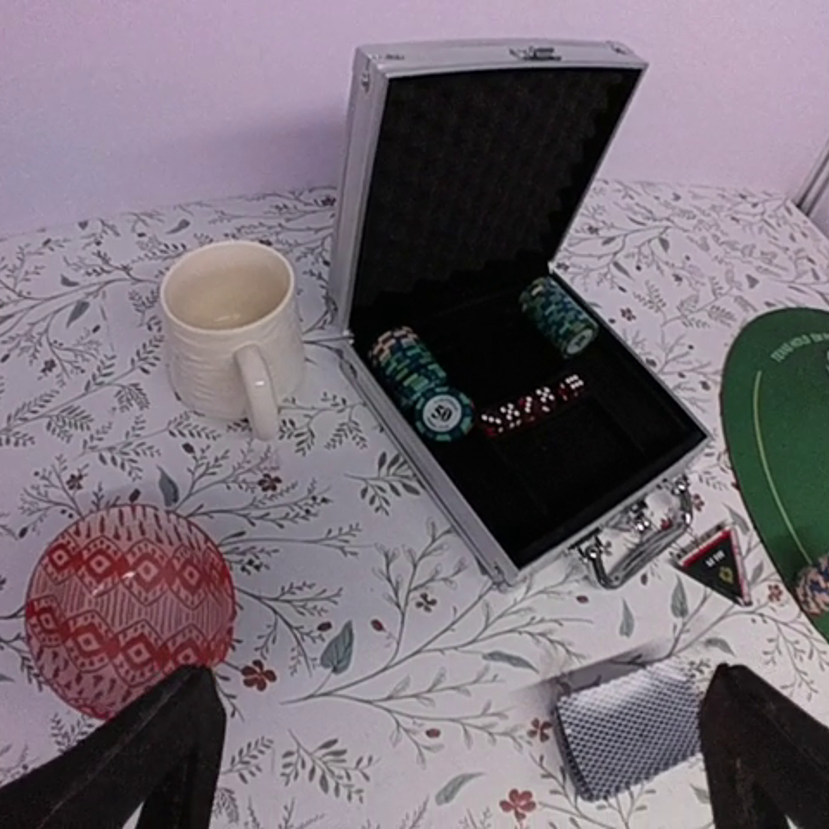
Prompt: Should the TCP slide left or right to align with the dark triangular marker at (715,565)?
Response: right

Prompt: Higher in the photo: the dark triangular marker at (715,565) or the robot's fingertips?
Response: the dark triangular marker at (715,565)

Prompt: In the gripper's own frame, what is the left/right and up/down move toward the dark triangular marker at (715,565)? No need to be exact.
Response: right: 0.18 metres, then down: 0.18 metres

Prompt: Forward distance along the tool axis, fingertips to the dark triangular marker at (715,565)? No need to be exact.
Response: around 0.24 metres

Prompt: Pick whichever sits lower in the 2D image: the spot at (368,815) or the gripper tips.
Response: the spot at (368,815)

